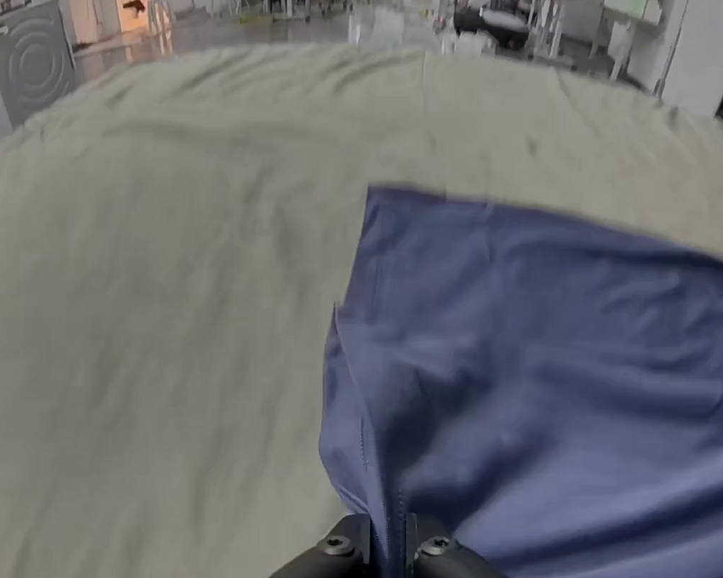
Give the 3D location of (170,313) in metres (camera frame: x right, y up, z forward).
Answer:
(-0.127, -0.013, 0.253)

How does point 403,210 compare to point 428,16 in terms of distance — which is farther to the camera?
point 428,16

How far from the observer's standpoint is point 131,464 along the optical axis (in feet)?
0.58

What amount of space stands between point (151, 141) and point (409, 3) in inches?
257.02

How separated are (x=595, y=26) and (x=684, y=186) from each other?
16.950 feet

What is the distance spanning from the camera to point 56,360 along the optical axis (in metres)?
0.22

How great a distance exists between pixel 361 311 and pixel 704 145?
83.8cm

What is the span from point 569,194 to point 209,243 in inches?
13.37

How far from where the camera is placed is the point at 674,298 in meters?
0.26

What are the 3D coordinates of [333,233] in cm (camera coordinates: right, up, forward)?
(-2.1, 4.3, 31.1)

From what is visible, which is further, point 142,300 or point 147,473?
point 142,300

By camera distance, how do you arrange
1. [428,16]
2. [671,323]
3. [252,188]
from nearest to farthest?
1. [671,323]
2. [252,188]
3. [428,16]

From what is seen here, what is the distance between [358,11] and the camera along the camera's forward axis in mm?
4738

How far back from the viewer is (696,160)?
0.53 metres

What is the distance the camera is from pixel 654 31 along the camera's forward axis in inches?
102.56

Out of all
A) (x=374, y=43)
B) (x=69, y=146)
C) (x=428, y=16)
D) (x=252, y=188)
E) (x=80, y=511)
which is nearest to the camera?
(x=80, y=511)

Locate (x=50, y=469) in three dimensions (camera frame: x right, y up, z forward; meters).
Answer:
(-0.177, -0.093, 0.170)

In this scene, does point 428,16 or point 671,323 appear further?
point 428,16

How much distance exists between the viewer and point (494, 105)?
1.849 feet

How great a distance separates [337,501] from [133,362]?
0.15m

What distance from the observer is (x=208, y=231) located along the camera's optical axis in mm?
316

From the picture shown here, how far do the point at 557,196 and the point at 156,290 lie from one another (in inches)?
14.36

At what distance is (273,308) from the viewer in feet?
0.83
